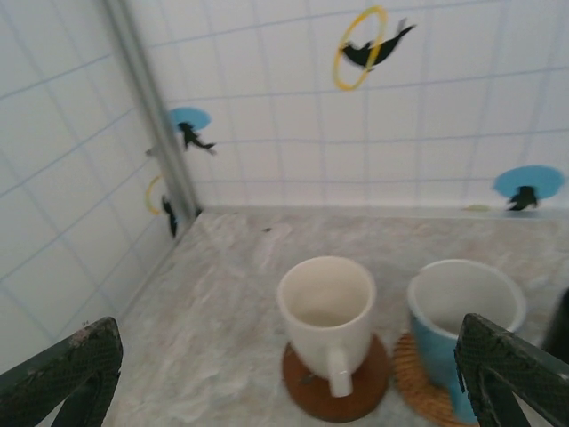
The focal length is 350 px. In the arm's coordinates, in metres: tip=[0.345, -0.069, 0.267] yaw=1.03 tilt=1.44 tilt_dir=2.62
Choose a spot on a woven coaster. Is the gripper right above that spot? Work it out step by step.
Woven coaster: pixel (416, 390)
Spot straight below the gripper: below the image
Error right in the image ≈ 0.086 m
Error up in the image ≈ 0.112 m
Image right, in the arm's axes = (cos(yaw), sin(yaw)) = (cos(1.03), sin(1.03)) = (0.515, 0.857)
Image up, in the arm's axes = (-sin(yaw), cos(yaw)) = (-0.857, 0.515)
Move = error right × image right + error up × image up = 0.086 × (0.515, 0.857) + 0.112 × (-0.857, 0.515) = (-0.052, 0.131) m
New position = tip + move = (0.345, -0.069) + (-0.052, 0.131) = (0.293, 0.062) m
Length of the move = √((-0.052)² + 0.131²) = 0.141 m
Lined up (within 0.02 m)? 0.141 ≥ 0.02, so no
